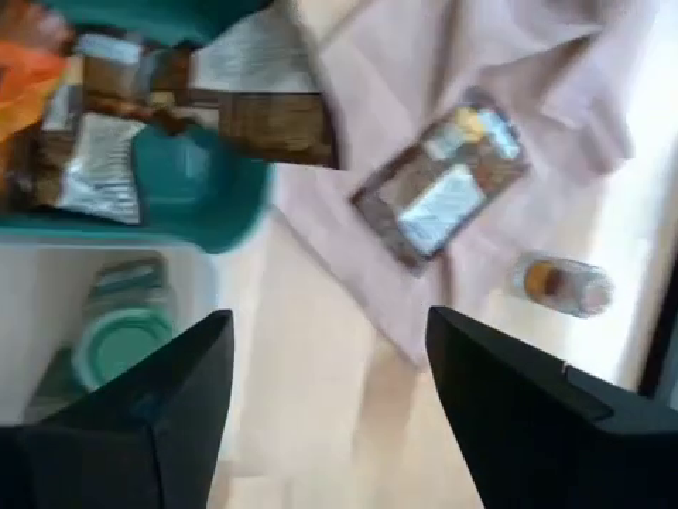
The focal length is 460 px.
Operator: From the camera's view, to sweep the packet near (424,195) away from the gripper, do you sweep to the left?
Robot: no
Operator: If the camera were level and pointing due north, would the beige-pink cloth near (547,51) be toward the east or west?
Robot: east
